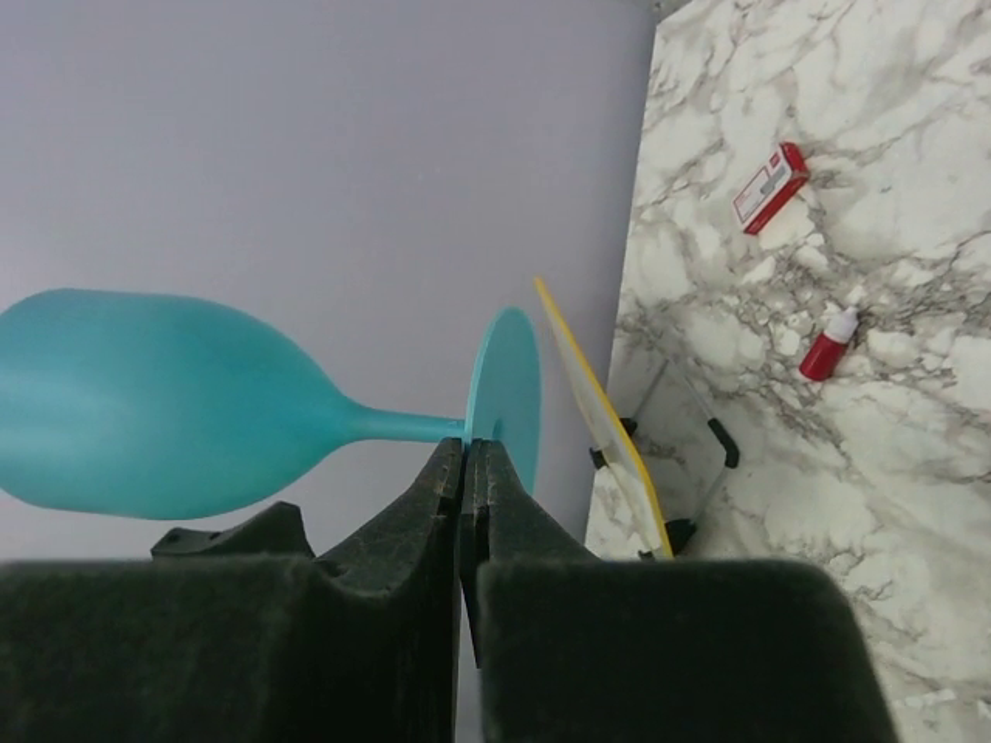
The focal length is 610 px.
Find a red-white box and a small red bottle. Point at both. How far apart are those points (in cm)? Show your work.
Red-white box: pixel (782, 174), depth ~ 48.1 cm
Small red bottle: pixel (830, 344), depth ~ 42.6 cm
Gap in the image plane ~ 13.8 cm
Depth gap = 48.1 - 42.6 = 5.5 cm
Total distance = sqrt(gap in the image plane**2 + depth gap**2) = sqrt(13.8**2 + 5.5**2) = 14.9 cm
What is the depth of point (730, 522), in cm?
53.6
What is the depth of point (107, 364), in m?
0.173
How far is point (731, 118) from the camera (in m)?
0.571
